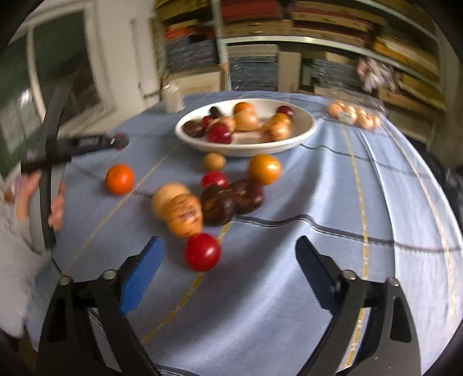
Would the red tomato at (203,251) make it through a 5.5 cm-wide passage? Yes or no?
yes

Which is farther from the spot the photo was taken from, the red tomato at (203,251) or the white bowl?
the white bowl

